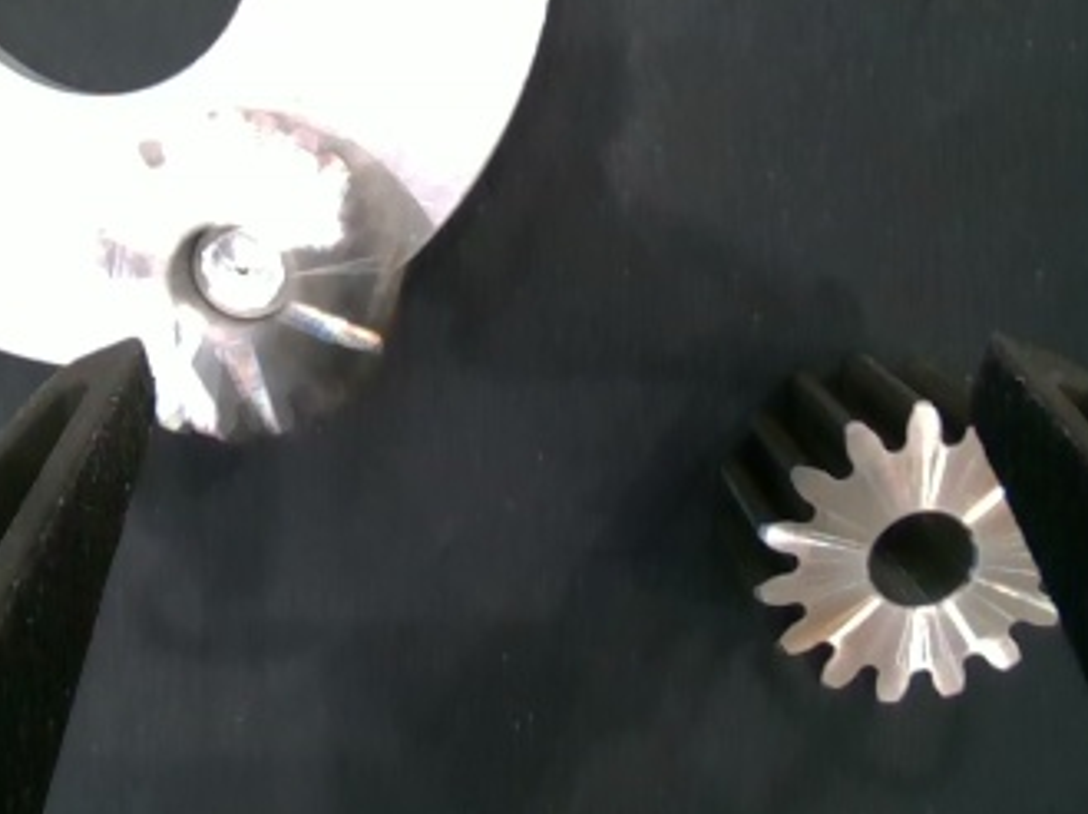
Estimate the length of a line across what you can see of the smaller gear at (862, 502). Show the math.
Real size ≈ 5.4 cm
Edges: (809, 379), (946, 694)
Size in pixels = √((946 − 809)² + (694 − 379)²) = 344 px
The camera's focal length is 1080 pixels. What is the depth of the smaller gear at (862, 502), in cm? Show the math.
Depth = focal length × real size / size in pixels = 1080 × 5.4 / 344 = 17.0 cm
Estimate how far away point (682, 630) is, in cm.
19.8
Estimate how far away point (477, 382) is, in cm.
18.4
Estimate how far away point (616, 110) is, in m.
0.169
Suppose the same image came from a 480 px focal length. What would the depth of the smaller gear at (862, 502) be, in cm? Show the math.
Depth = focal length × real size / size in pixels = 480 × 5.4 / 344 = 7.5 cm
